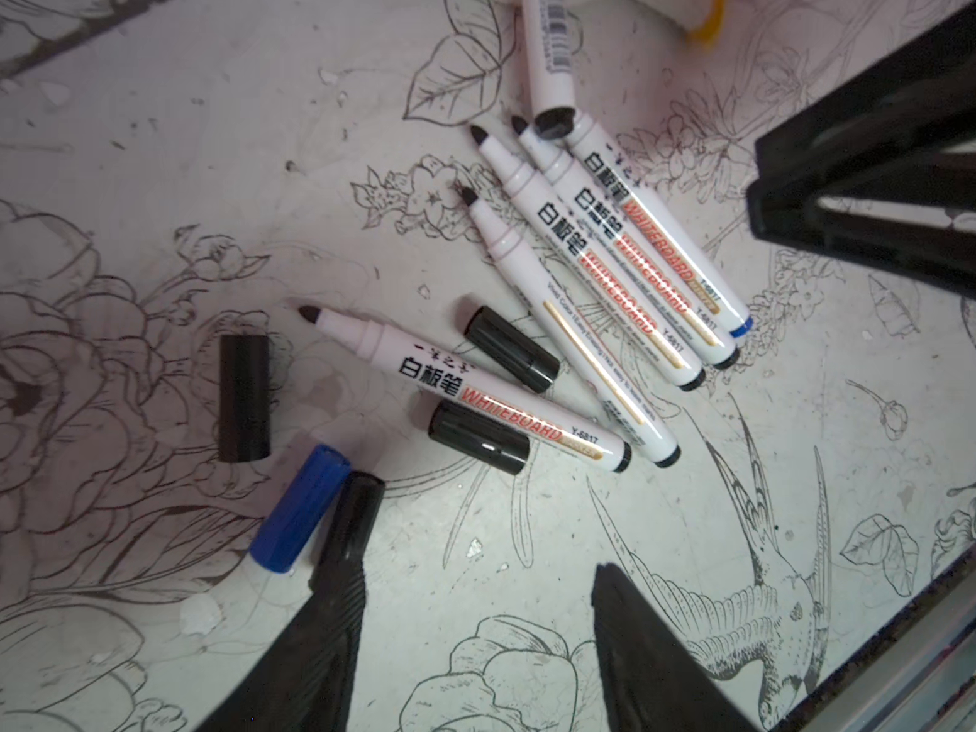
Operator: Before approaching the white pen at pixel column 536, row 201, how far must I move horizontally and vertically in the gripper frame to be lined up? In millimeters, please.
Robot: 19 millimeters right, 64 millimeters up
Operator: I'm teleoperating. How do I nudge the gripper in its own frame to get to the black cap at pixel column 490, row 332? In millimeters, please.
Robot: 3 millimeters right, 27 millimeters up, 69 millimeters forward
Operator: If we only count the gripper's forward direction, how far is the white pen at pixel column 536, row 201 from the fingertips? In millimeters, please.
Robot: 91 millimeters
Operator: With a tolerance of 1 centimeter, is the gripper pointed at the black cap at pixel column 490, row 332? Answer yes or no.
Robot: No
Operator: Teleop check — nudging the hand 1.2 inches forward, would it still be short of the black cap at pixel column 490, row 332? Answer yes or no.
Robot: Yes
